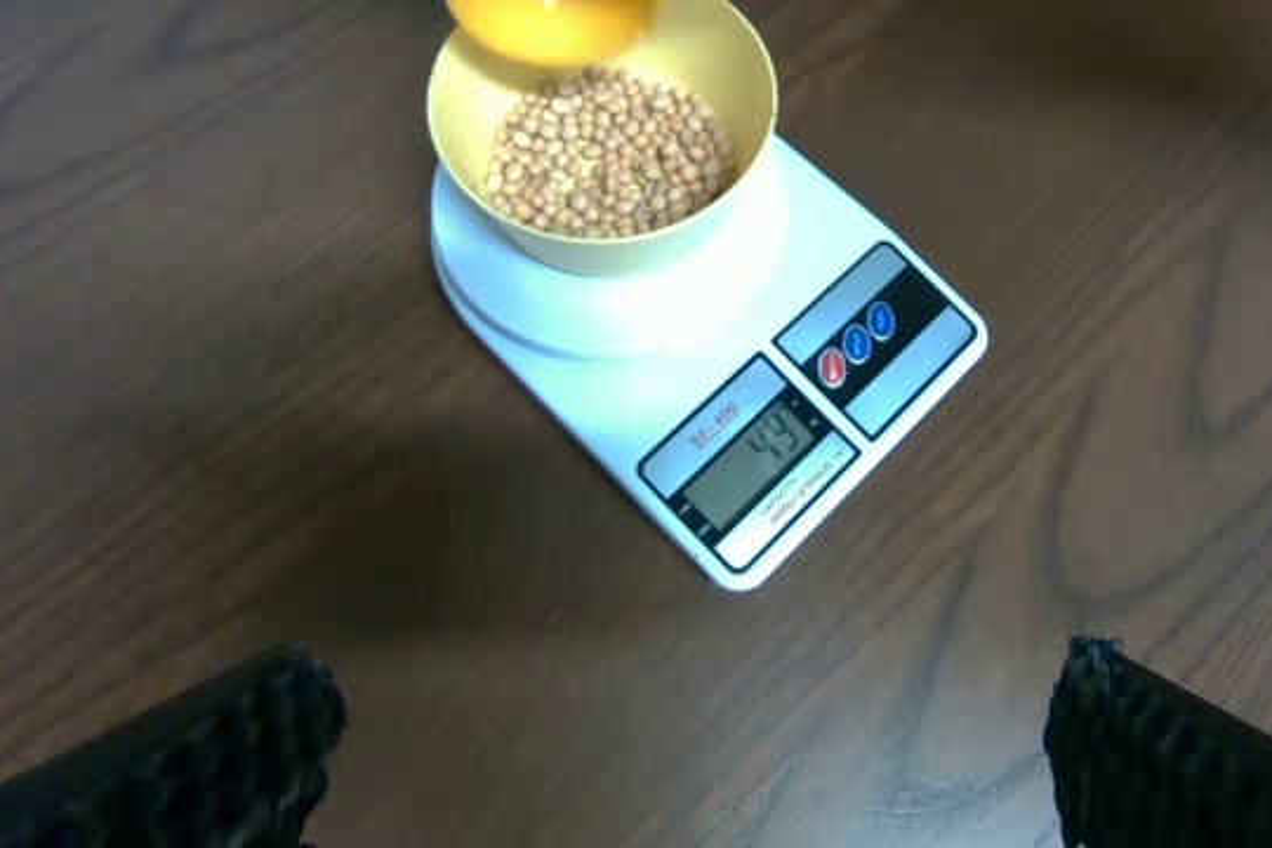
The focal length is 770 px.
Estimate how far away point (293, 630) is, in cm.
27.9
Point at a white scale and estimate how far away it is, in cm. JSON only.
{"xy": [738, 368], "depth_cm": 29.3}
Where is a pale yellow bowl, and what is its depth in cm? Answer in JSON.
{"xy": [703, 50], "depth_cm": 29.0}
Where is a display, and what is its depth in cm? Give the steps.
Position in the image: (776, 439)
Opposite edges: (701, 512), (796, 417)
Size in the image = √((796 − 701)² + (512 − 417)²) = 134 px
Actual size ≈ 5.1 cm
Distance = focal length × actual size ÷ size in the image = 770 × 5.1 ÷ 134 = 29.3 cm
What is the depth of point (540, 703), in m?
0.272
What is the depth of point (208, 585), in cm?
28.3
